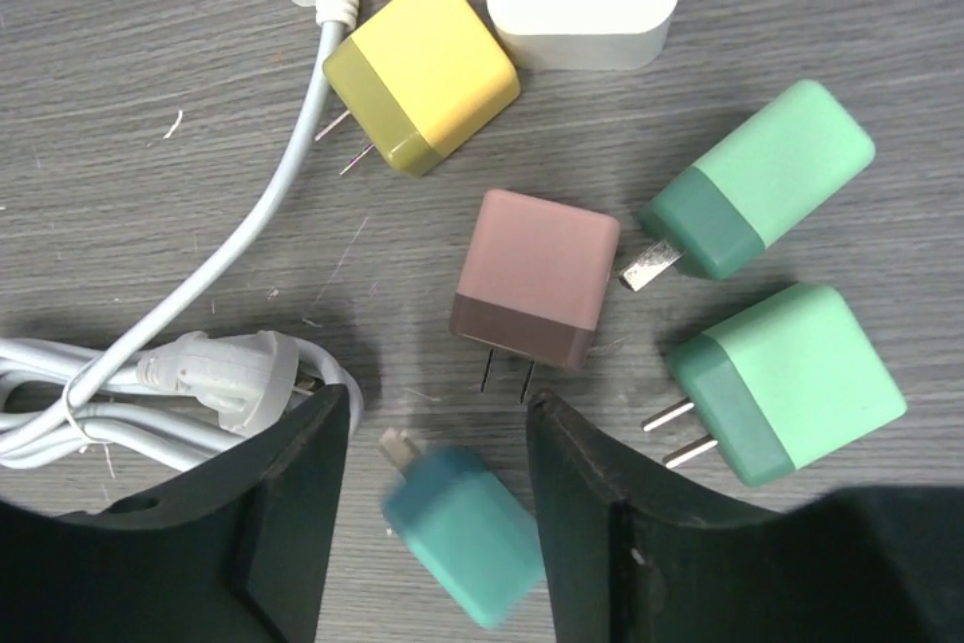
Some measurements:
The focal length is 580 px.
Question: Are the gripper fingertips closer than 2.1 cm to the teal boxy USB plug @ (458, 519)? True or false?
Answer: False.

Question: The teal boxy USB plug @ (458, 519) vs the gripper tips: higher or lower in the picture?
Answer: Lower.

